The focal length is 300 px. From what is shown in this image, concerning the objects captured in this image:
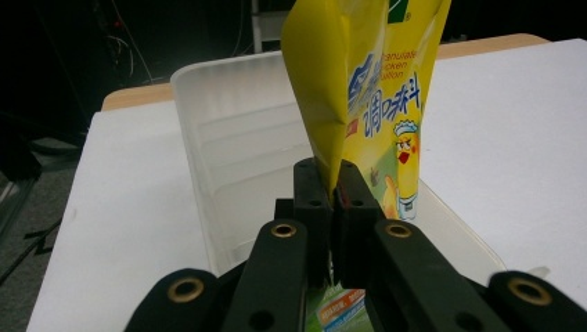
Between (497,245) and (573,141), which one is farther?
(573,141)

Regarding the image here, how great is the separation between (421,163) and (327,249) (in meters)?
0.240

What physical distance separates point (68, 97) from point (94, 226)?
4.217 ft

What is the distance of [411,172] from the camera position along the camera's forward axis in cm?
16.0

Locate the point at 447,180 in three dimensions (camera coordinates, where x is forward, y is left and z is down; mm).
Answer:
(275, -142, 13)

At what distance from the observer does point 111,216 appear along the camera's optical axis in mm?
246

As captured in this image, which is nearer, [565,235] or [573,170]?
[565,235]

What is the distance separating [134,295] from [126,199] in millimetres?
91

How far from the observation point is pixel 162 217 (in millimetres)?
247

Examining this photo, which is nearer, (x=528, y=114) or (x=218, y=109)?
(x=218, y=109)

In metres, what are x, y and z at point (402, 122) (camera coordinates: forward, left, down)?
(0.138, -0.050, -0.020)

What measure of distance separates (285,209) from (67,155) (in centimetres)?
147.4

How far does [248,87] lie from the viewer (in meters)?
0.271

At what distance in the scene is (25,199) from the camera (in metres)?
1.096

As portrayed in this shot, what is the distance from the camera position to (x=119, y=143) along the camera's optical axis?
0.316m

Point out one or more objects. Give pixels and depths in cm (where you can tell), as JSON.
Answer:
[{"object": "pouch", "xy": [374, 104]}, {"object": "tray", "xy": [229, 130], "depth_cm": 24.4}]

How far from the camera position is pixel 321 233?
7.9 centimetres

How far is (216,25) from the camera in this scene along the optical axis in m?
1.544
